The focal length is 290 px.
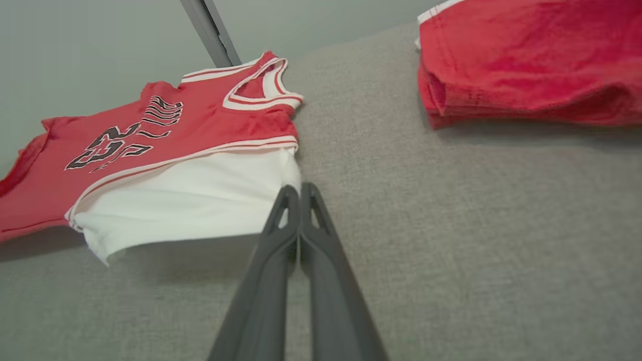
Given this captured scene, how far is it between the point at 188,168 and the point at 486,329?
183 mm

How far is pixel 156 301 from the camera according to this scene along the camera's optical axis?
6.39 inches

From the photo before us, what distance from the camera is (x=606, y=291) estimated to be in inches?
4.68

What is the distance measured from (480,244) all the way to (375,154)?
0.082 meters

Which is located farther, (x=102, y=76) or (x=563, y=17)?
(x=102, y=76)

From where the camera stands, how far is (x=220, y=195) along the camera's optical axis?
6.67 inches

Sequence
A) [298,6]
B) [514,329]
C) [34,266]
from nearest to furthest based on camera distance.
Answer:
[514,329], [34,266], [298,6]

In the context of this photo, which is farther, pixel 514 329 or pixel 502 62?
pixel 502 62

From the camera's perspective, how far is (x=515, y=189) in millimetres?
156

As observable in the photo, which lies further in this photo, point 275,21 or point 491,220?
point 275,21

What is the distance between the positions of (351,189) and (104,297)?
0.173m

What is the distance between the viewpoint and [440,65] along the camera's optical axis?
7.76 inches

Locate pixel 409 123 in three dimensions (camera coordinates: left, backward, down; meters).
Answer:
(-0.063, -0.208, -0.041)

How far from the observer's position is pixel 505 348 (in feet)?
0.380

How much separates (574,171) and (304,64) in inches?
11.17

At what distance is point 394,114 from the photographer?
219mm

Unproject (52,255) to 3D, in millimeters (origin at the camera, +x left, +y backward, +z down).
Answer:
(215, -211, 60)

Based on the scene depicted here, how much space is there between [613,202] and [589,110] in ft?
0.160

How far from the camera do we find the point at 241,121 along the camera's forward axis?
0.241 m

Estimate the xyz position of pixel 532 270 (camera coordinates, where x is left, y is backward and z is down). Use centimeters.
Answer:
(-9.3, -13.0, 4.0)

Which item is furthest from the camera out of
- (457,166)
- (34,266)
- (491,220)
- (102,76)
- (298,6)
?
(102,76)

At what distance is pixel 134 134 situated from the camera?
0.281m

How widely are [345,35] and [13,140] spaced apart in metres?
1.084
